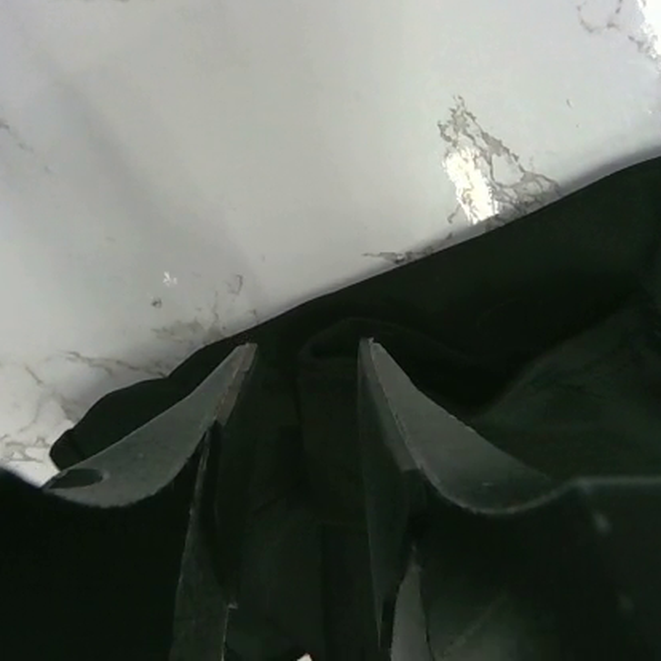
Q: Say whether the arm needs to shift left or right to align with the black cloth at <620, 332>.
A: right
Q: Along the tool's pointing axis, how far past the tip is the black cloth at <620, 332> in millimetres? Leave out the unit.
A: 25
